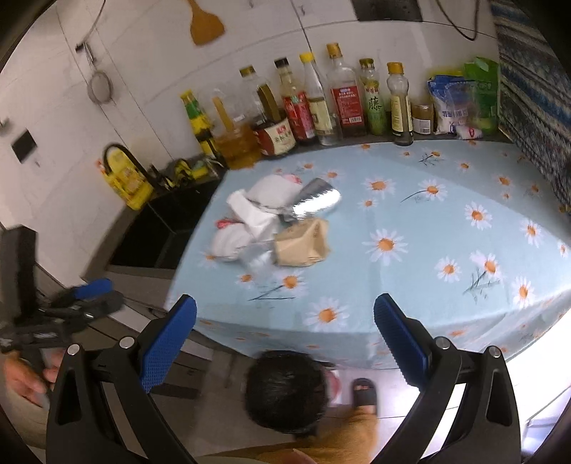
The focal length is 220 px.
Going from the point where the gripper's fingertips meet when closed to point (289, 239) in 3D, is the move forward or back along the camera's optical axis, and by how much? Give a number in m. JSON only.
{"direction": "forward", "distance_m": 0.157}

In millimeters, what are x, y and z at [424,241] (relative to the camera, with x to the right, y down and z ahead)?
(209, 7, 276)

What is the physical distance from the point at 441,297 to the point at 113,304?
1.179 feet

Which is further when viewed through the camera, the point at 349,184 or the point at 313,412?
the point at 313,412

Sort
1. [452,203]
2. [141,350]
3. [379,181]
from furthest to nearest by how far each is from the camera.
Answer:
[379,181] → [452,203] → [141,350]

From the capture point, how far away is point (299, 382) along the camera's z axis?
595 mm

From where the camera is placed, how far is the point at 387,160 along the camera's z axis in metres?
0.42

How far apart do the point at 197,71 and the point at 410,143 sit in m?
0.61

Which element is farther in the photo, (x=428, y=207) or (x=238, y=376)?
(x=238, y=376)

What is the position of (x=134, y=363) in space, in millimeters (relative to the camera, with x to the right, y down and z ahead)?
(-58, 50, 60)

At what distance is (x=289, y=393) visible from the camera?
58.1 cm

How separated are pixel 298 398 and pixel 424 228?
2.031 feet

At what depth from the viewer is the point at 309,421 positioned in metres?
0.42

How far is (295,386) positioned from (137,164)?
3.069 ft

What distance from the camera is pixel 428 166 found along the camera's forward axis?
0.36m

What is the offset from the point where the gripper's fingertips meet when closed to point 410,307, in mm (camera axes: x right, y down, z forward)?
(158, 51, 101)

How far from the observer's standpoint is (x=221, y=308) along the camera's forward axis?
1.060 feet

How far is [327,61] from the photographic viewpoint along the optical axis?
15.95 inches

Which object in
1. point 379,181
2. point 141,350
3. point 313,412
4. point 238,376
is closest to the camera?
point 141,350

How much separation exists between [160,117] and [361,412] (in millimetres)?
1438

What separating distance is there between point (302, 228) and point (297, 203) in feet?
0.19

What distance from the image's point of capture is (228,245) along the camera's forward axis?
33.3 cm

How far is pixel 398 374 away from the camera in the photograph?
0.79 meters

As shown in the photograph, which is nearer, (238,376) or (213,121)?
(213,121)

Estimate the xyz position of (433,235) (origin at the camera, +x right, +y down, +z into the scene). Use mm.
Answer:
(228, -2, 276)

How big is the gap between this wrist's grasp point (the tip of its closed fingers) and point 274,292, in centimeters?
18.9

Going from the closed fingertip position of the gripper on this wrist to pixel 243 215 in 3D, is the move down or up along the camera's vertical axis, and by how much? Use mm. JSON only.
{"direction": "up", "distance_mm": 70}
